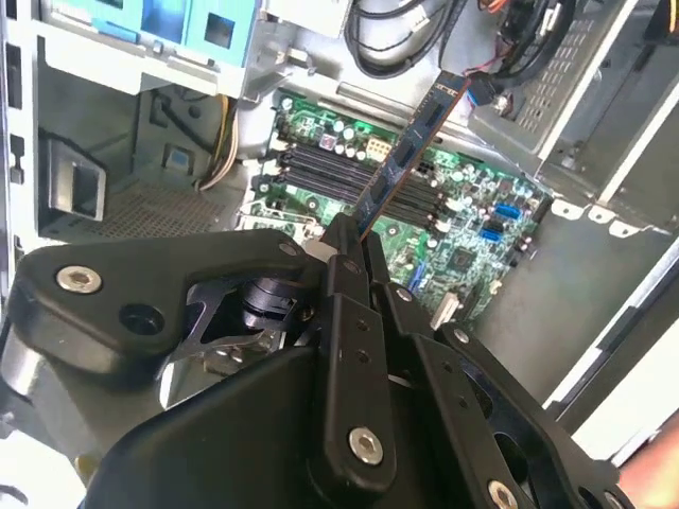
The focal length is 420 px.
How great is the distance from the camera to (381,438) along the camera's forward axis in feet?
0.214

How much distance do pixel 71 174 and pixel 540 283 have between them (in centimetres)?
34.0

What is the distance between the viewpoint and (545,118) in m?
0.222

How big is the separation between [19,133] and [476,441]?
22.7 centimetres

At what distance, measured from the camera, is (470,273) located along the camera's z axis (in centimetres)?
39.6

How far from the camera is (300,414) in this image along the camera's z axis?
2.83 inches

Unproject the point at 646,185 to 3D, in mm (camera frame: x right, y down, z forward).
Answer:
(201, -45, 271)

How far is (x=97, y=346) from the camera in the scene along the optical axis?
62 mm

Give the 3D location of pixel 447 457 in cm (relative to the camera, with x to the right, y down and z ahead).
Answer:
(1.8, 3.4, 7.0)

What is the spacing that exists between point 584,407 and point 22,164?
13.40 inches

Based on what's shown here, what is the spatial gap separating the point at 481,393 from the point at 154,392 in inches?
2.91

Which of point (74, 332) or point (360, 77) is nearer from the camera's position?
point (74, 332)

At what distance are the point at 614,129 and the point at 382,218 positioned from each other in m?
0.193

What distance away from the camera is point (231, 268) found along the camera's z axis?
93 millimetres

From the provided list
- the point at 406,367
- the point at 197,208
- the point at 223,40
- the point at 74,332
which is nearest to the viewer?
the point at 74,332

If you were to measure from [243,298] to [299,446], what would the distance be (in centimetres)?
4.7

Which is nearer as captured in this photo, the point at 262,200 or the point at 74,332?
the point at 74,332

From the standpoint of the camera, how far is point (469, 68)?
12.78 inches

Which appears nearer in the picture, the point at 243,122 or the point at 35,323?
the point at 35,323

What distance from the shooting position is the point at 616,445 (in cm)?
54.2

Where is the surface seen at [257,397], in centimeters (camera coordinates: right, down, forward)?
(-1.4, 2.4, 7.0)

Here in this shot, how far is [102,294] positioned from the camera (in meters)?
0.069

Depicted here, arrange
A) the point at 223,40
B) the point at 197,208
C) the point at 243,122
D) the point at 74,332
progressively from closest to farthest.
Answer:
the point at 74,332, the point at 223,40, the point at 197,208, the point at 243,122
